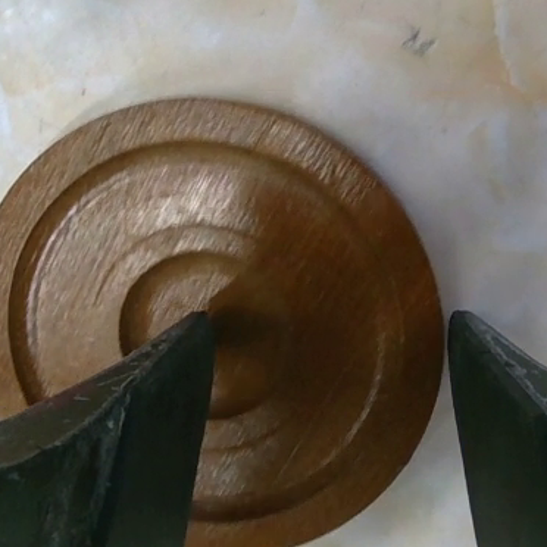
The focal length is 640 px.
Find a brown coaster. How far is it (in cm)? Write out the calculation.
Position in the image: (197, 206)
Edge pixels: (22, 175), (410, 454)
Size in pixels = sqrt((410 - 22)^2 + (454 - 175)^2) = 478 px
True size: about 11.3 cm
Depth = focal length * true size / size in pixels = 640 * 11.3 / 478 = 15.1 cm
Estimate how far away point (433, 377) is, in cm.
15.1
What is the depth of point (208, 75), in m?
0.145
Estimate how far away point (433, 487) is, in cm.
16.0
